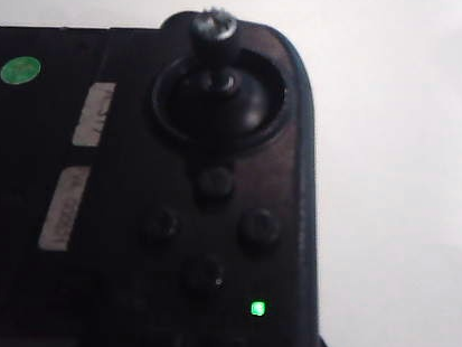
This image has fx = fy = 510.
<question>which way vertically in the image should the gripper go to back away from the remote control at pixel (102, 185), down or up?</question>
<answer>down</answer>
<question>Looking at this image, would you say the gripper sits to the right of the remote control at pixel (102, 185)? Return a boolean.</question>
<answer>true</answer>
